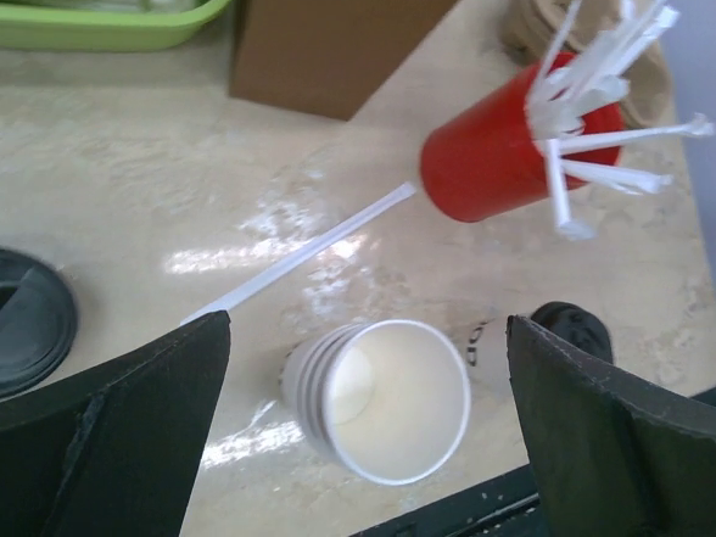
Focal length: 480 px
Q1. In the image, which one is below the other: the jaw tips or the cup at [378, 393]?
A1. The cup at [378, 393] appears below the jaw tips in the image.

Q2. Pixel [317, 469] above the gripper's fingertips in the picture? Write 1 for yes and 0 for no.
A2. 0.

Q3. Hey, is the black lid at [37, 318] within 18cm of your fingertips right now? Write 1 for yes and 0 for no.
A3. 0

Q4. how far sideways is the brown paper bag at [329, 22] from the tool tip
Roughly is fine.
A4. To be in line with the brown paper bag at [329, 22], the fingertips should slide 3cm to the left.

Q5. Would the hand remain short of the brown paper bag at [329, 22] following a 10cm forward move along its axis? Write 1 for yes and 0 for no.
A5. 1

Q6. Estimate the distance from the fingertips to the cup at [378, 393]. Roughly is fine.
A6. The gap between the jaw tips and the cup at [378, 393] is about 23cm.

